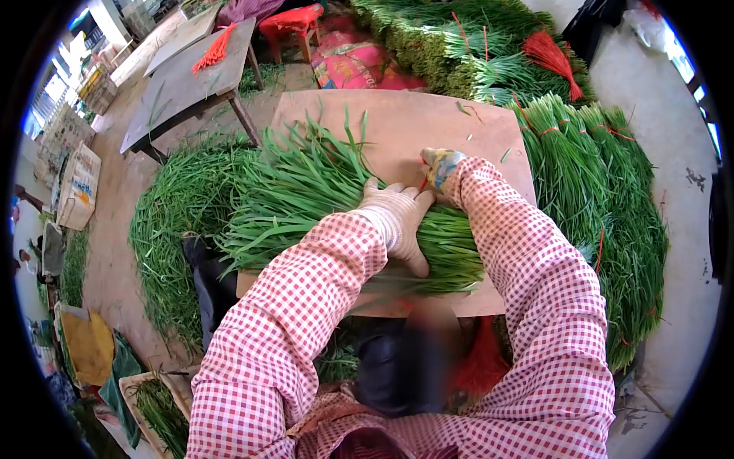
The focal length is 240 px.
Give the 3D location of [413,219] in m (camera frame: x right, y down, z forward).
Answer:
(0.060, -0.007, 0.313)

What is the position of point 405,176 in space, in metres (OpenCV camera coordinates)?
(0.067, -0.090, 0.426)

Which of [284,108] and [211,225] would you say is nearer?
[284,108]

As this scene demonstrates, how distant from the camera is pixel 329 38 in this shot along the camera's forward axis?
108.1 centimetres

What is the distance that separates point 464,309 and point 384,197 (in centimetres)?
23.8

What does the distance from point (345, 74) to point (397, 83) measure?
10.47 inches

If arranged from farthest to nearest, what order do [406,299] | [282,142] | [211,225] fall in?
[211,225]
[282,142]
[406,299]

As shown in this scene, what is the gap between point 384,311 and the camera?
0.379 metres

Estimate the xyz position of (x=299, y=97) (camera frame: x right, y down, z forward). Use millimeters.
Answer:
(-166, -302, 484)

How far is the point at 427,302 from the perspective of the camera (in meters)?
0.370

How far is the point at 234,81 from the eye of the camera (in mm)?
517

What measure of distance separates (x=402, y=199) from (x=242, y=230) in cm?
26.1

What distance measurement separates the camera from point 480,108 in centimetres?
47.2

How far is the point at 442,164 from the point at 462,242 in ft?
0.427

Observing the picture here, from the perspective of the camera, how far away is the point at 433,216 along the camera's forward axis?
33.2 cm

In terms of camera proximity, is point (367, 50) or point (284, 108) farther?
point (367, 50)

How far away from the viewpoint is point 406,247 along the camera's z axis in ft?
0.977

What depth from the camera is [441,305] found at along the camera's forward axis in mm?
371

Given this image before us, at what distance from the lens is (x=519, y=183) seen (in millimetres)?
420

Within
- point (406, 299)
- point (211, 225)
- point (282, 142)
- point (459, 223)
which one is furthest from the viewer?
point (211, 225)

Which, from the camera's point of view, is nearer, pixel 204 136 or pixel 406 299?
pixel 406 299

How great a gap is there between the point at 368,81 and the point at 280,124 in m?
0.692

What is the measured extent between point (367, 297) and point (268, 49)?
131.2cm
